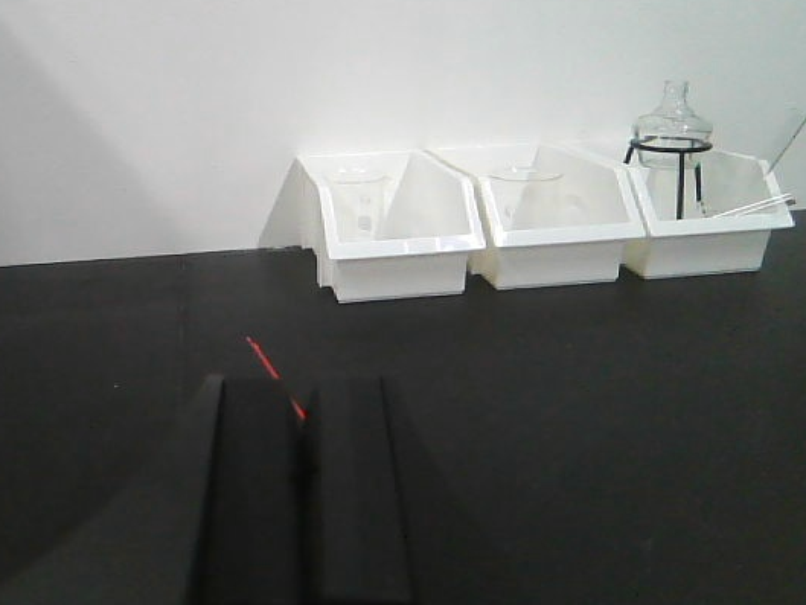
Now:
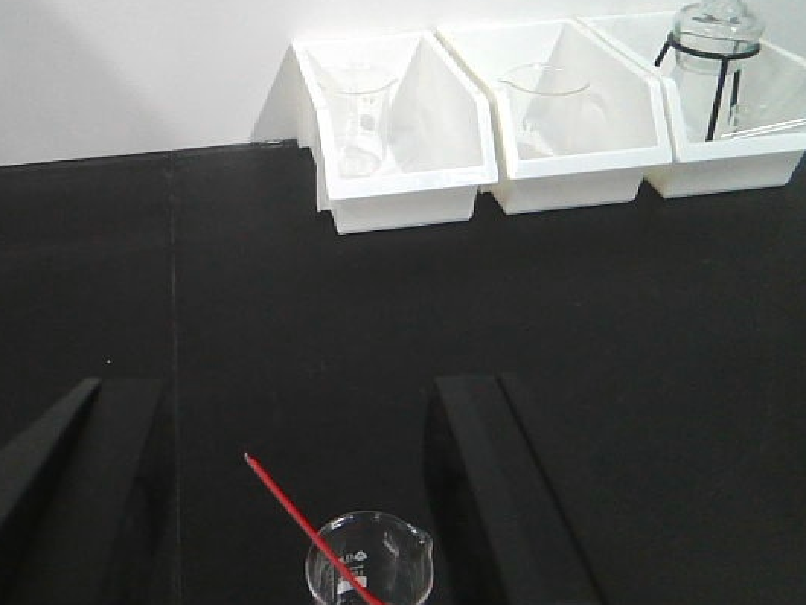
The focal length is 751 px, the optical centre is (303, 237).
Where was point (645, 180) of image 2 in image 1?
[625, 264]
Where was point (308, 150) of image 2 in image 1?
[310, 249]
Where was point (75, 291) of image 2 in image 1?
[87, 342]
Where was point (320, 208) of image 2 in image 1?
[322, 283]
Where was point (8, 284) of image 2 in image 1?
[23, 338]
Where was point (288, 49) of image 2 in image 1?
[293, 162]
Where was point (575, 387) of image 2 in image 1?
[568, 402]
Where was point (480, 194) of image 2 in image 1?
[471, 274]
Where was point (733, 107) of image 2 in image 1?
[699, 202]
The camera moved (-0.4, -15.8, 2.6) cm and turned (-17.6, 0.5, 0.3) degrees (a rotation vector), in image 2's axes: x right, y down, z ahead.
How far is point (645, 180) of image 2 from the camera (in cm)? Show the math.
Match in image 1: (625, 264)
Lens distortion: small
Without the rotation = (625, 264) rotated by (17.6, -0.5, -0.3) degrees = (629, 27)
Parallax in y = 27 - 180 = -153 px
Pixels from centre = 27 - 237 = -210 px
Depth = (focal length × move down - pixels from centre × move ahead) / parallax = (751 × (-15.8) - (-210) × 2.6) / (-153) = (-11865.8 - (-546)) / (-153) = -11319.8 / (-153) = 74.0 cm
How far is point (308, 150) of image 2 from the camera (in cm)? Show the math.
Match in image 1: (310, 249)
Lens distortion: small
Without the rotation = (310, 249) rotated by (17.6, -0.5, -0.3) degrees = (303, 12)
Parallax in y = 12 - 150 = -138 px
Pixels from centre = 12 - 237 = -225 px
Depth = (focal length × move down - pixels from centre × move ahead) / parallax = (751 × (-15.8) - (-225) × 2.6) / (-138) = (-11865.8 - (-585)) / (-138) = -11280.8 / (-138) = 81.7 cm
